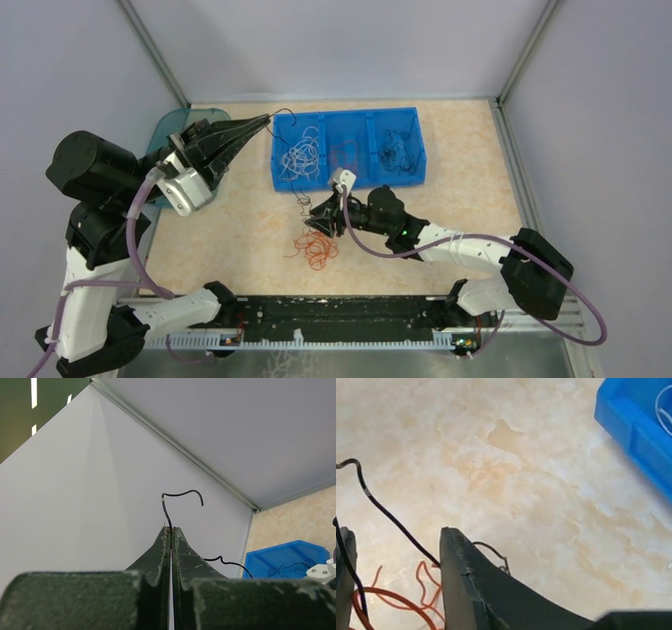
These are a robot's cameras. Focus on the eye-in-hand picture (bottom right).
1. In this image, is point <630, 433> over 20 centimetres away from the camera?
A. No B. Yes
B. Yes
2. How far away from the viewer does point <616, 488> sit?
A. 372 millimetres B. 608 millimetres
A. 372 millimetres
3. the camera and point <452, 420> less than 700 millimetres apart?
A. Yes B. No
A. Yes
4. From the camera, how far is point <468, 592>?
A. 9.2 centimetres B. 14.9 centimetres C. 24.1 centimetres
A. 9.2 centimetres
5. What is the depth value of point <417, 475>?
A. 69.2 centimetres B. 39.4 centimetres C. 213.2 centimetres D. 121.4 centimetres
B. 39.4 centimetres
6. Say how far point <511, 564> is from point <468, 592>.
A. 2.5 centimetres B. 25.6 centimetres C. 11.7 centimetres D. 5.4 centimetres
B. 25.6 centimetres
